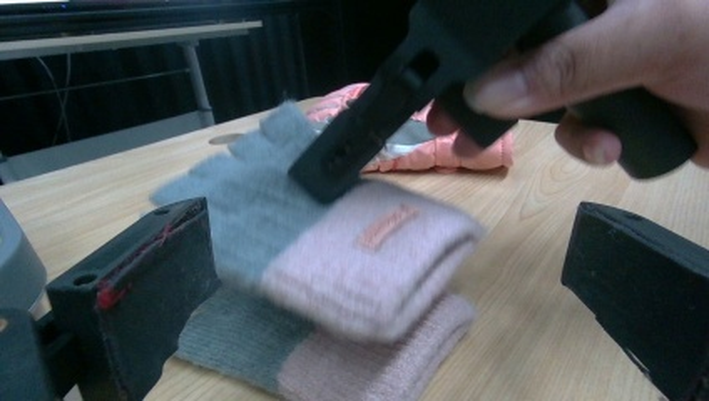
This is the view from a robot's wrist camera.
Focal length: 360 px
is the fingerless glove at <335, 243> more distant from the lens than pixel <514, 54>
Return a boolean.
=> true
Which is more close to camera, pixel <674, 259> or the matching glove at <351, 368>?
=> pixel <674, 259>
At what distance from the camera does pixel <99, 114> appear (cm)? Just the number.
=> 166
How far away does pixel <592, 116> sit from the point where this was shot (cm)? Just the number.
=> 14
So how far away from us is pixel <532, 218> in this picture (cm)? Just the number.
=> 26
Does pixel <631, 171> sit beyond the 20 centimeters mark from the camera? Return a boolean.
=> false
